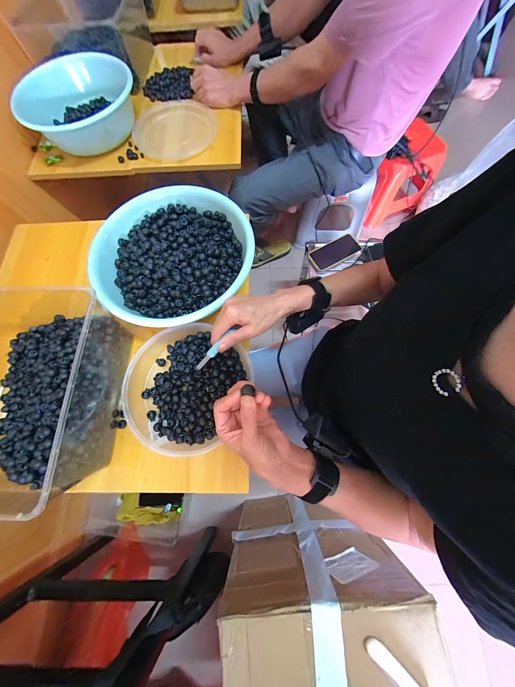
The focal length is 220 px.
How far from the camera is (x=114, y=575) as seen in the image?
0.71 metres

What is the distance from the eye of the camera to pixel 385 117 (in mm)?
617

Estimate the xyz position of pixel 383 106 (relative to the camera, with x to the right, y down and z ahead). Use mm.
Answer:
(335, -628, 596)

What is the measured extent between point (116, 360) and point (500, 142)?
1.54m

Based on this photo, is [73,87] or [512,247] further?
[73,87]

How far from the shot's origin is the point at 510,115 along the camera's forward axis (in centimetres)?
154.8

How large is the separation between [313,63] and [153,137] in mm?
439

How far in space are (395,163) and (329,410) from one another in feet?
3.58

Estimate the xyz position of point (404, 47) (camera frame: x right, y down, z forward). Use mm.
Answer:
(320, -645, 490)

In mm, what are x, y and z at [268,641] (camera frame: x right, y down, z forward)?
(16, 445, 335)

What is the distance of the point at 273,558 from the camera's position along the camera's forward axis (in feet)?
1.57

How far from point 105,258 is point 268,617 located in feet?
2.20

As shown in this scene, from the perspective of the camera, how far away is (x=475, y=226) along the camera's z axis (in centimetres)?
25.0

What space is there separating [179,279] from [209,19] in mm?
1126

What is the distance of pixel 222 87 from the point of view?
611mm

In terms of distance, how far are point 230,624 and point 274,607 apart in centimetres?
7.0

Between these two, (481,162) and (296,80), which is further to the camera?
(481,162)

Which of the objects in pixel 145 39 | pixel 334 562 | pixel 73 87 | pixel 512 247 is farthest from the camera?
pixel 145 39

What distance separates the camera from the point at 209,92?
627 mm

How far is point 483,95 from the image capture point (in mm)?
1368

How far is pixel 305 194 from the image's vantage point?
767mm

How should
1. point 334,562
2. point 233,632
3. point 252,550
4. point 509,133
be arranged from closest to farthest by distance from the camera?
1. point 233,632
2. point 334,562
3. point 252,550
4. point 509,133
